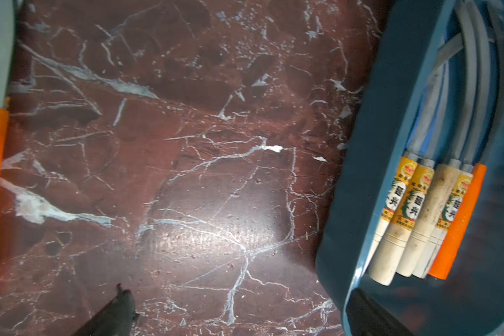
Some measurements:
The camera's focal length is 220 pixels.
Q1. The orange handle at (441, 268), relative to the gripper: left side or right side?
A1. Right

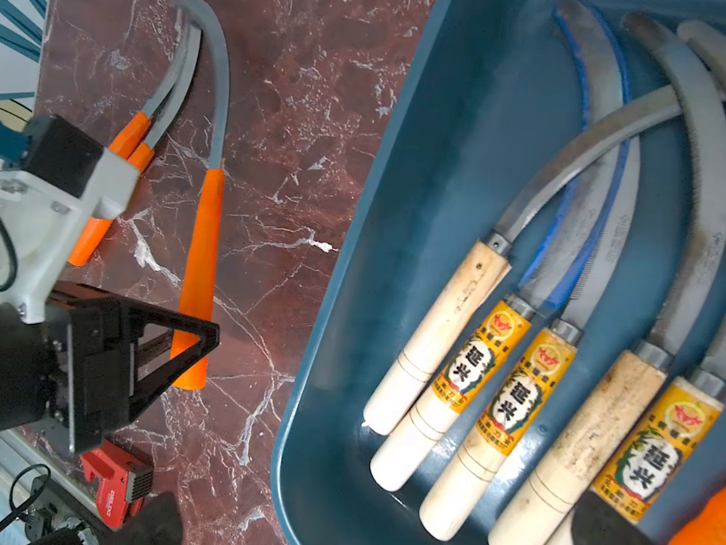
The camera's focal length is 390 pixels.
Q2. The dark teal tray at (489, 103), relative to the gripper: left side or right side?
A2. Right

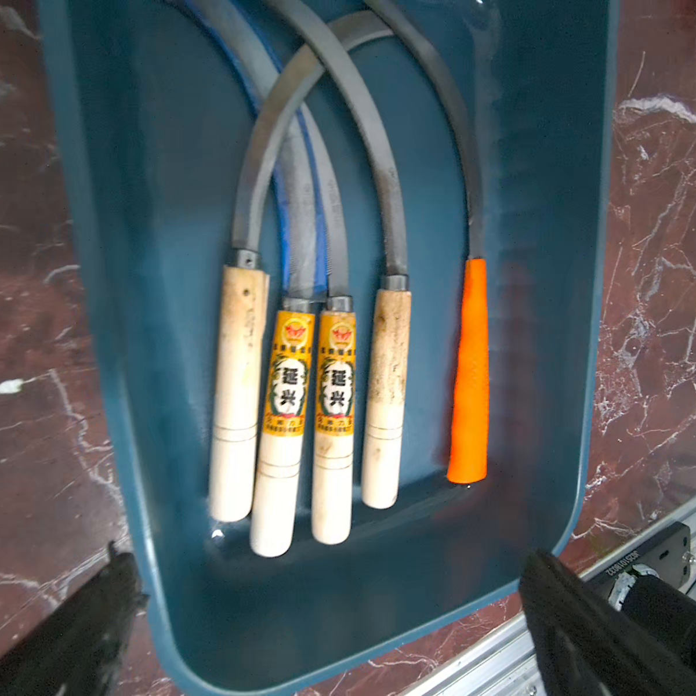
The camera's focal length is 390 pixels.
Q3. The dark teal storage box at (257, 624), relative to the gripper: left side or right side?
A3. Left

